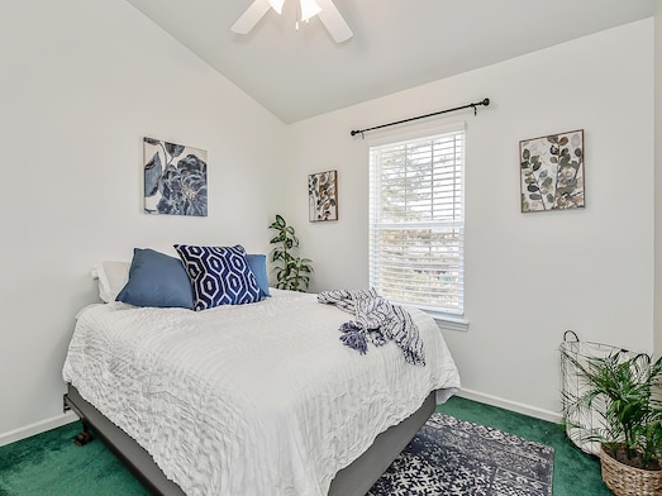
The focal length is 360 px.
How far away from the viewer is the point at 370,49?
108 inches

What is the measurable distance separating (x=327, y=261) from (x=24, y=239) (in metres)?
2.44

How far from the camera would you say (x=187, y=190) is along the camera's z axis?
124 inches

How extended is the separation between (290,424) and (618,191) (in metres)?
2.36

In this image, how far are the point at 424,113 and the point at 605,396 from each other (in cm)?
231

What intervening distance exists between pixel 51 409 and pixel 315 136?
3193mm

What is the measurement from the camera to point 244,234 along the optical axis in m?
3.67

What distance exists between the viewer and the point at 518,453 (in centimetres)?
210

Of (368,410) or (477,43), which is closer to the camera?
(368,410)

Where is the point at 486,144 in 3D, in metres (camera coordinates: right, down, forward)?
(1.17, -0.78, 2.69)

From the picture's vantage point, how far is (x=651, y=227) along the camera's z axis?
2.13 metres

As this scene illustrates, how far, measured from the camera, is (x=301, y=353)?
4.68 feet

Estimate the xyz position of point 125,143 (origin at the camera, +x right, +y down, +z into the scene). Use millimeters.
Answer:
(-1598, -815, 2756)

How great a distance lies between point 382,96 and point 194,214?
2013 millimetres

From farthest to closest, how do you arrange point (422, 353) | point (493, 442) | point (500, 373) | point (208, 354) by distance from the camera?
1. point (500, 373)
2. point (493, 442)
3. point (422, 353)
4. point (208, 354)

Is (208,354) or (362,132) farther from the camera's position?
(362,132)

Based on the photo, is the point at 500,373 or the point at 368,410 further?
the point at 500,373

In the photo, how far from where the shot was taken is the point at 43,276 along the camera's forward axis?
2.36m

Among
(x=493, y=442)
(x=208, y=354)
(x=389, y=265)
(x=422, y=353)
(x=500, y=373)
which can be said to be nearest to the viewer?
(x=208, y=354)

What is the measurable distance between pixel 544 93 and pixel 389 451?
246 cm

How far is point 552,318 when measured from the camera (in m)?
2.47

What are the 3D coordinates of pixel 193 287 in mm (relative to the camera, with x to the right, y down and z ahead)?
(-956, 275, 2462)

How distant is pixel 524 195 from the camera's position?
2.53 metres
